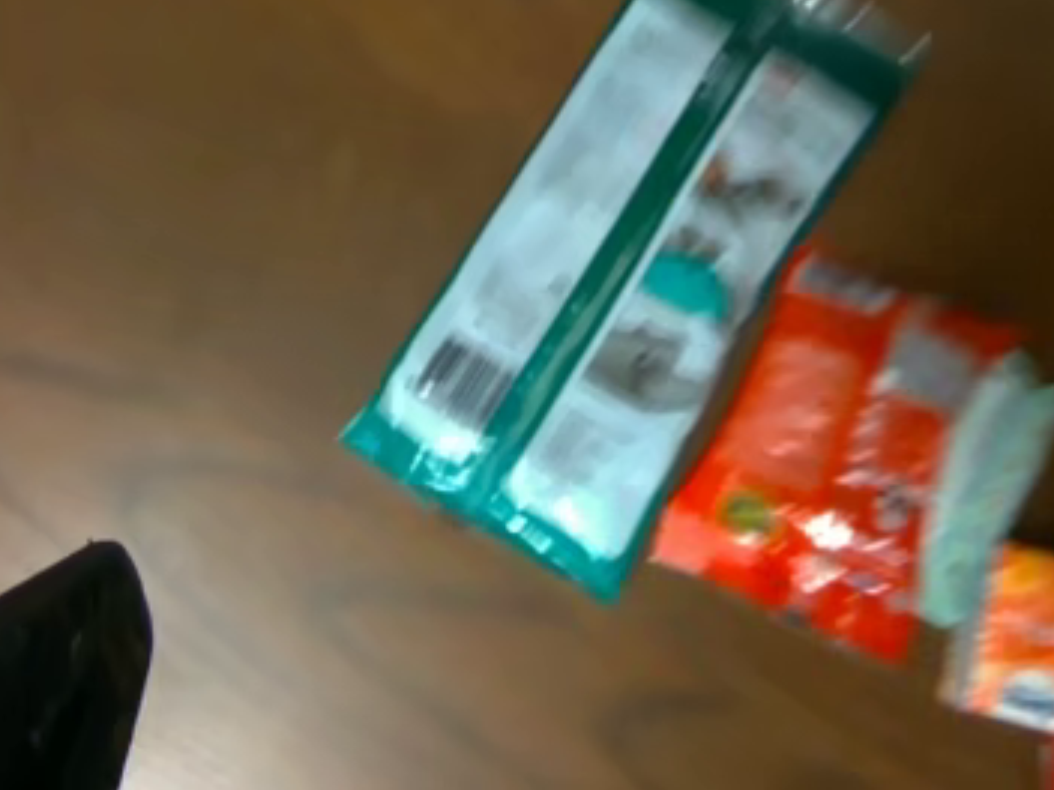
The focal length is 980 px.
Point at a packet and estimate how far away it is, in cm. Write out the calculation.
Position in the image: (531, 417)
Endpoints: (521, 171), (749, 310)
Size in pixels = √((749 − 521)² + (310 − 171)²) = 267 px
True size ≈ 12.4 cm
Depth = focal length × true size ÷ size in pixels = 980 × 12.4 ÷ 267 = 45.5 cm
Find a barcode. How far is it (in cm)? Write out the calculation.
Position in the image: (462, 381)
Endpoints: (430, 359), (499, 406)
Size in pixels = √((499 − 430)² + (406 − 359)²) = 83 px
True size ≈ 3.8 cm
Depth = focal length × true size ÷ size in pixels = 980 × 3.8 ÷ 83 = 44.9 cm
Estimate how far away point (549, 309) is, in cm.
44.0
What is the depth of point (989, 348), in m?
0.426
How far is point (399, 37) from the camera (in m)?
0.470
